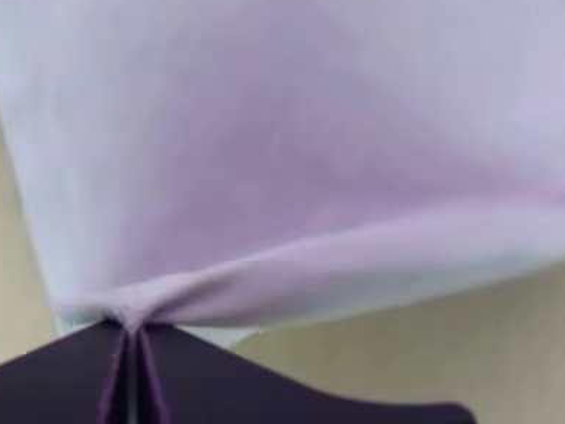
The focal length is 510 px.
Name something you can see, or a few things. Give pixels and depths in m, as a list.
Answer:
- cloth [341, 59]: 0.294 m

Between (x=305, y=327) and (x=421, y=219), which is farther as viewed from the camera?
(x=421, y=219)

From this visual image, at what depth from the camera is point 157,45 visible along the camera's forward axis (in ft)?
0.798

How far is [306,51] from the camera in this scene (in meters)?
0.284

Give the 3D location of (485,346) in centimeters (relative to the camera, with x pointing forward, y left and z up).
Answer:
(30.5, -13.8, -8.6)

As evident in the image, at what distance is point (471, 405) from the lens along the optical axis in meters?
0.292

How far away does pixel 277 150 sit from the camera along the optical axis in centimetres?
26.0

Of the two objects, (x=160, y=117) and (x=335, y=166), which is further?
(x=335, y=166)

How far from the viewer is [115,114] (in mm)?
226

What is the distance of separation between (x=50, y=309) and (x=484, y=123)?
0.307 meters

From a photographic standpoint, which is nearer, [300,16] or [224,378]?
[224,378]

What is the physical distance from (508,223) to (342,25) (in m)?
0.175

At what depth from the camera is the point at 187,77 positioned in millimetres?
246

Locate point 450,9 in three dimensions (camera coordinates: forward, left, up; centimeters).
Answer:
(35.9, -14.1, 15.2)

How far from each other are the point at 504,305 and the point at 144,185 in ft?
0.823

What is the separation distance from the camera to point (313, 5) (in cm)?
29.5

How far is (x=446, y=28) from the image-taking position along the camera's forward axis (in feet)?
1.147

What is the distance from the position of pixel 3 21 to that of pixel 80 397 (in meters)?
0.225
